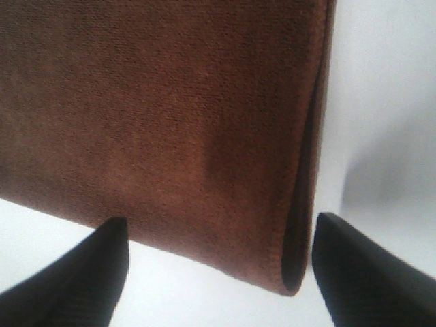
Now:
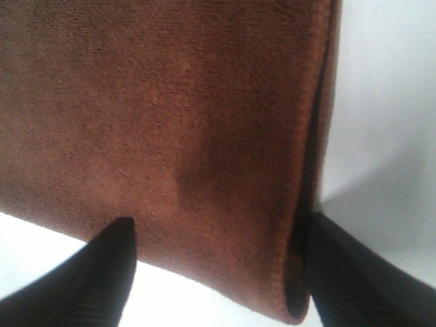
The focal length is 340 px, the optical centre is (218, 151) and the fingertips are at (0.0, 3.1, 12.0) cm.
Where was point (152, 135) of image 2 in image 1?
[169, 131]
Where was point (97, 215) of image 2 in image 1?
[112, 205]
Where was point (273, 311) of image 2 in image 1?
[270, 282]
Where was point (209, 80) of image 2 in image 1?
[223, 86]
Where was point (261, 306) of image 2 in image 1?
[259, 279]
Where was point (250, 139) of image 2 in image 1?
[255, 135]
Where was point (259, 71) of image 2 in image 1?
[265, 79]
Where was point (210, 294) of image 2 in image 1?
[213, 273]
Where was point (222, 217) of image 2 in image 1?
[227, 203]
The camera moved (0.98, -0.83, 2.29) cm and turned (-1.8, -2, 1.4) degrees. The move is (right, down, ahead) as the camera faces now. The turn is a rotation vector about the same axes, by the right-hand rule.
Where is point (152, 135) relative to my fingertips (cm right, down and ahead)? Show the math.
Same point in image 1: (169, 131)
Lens distortion: small
Corrected for the turn = (169, 131) rotated by (1.8, 2, -1.4) degrees = (180, 121)
Disparity in x = 180 - 152 = 28 px
Pixels from centre = 180 - 218 = -38 px
Depth = (focal length · move right - pixels from centre · move ahead) / disparity = (340 · 0.98 - (-38) · 2.29) / 28 = (333.2 - (-87.02)) / 28 = 420.22 / 28 = 15.0 cm
Right of the camera = (x - centre x) · depth / focal length = (152 - 218) · 15.0 / 340 = -2.9 cm
Down from the camera = (y - centre y) · depth / focal length = (135 - 151) · 15.0 / 340 = -0.7 cm
Offset = (right, down, depth) - fingertips = (-2.9, -0.7, 15.0) - (0.0, 3.1, 12.0) = (-2.9, -3.8, 3.0) cm
Would the fingertips close on that exact spot? no
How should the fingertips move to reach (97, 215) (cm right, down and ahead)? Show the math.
Same point in image 1: (112, 205)
Lens distortion: small
Corrected for the turn = (112, 205) rotated by (1.8, 2, -1.4) degrees = (127, 196)
Disparity in x = 127 - 97 = 30 px
Pixels from centre = 127 - 218 = -91 px
Depth = (focal length · move right - pixels from centre · move ahead) / disparity = (340 · 0.98 - (-91) · 2.29) / 30 = (333.2 - (-208.39)) / 30 = 541.59 / 30 = 18.1 cm
Right of the camera = (x - centre x) · depth / focal length = (97 - 218) · 18.1 / 340 = -6.4 cm
Down from the camera = (y - centre y) · depth / focal length = (215 - 151) · 18.1 / 340 = 3.4 cm
Offset = (right, down, depth) - fingertips = (-6.4, 3.4, 18.1) - (0.0, 3.1, 12.0) = (-6.4, 0.3, 6.1) cm
Would the fingertips close on that exact spot? no
